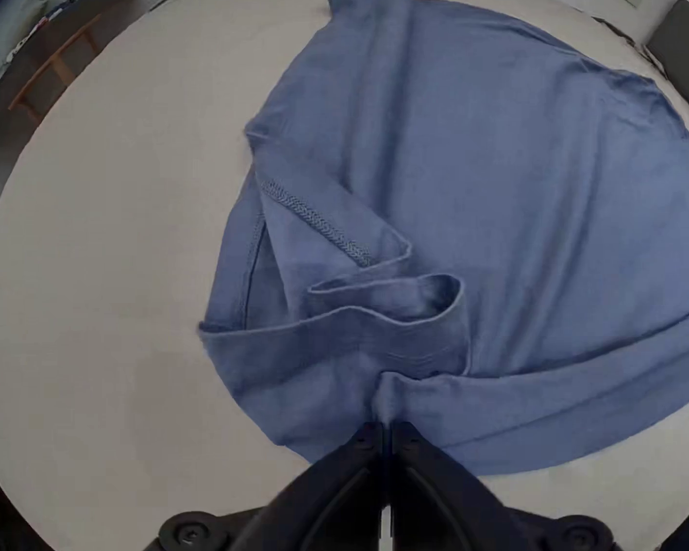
Query: If I drew a straight line from the spot at pixel 468,401 to the spot at pixel 506,242, how long would it be? Give it in centimetres. Don't use digits.
Result: Eight centimetres
Query: For this image, determine the depth of the spot at pixel 506,242. Give it in centimetres. Don't use digits.
Result: Twelve centimetres
Query: From the spot at pixel 341,419, how far is the spot at pixel 433,306? Give it in centimetres. Don't use digits.
Result: Seven centimetres
Query: Checking: how far is the spot at pixel 468,401 from my camera right now? Give it in centimetres. Don't use digits.
Result: Eleven centimetres
Query: Using depth, how far is the spot at pixel 445,71 from the spot at pixel 491,292? Give it in centimetres. Don't use digits.
Result: Thirteen centimetres
